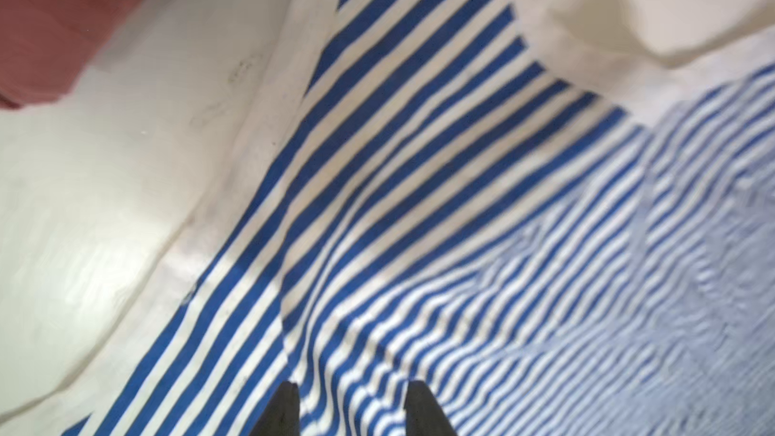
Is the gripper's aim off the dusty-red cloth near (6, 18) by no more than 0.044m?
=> no
